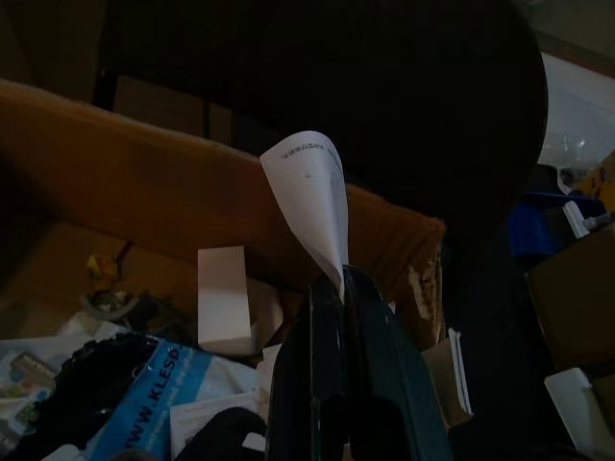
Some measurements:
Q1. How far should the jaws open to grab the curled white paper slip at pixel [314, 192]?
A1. I'd say 1.6 cm.

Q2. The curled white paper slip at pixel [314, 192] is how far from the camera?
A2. Approximately 9.8 cm.

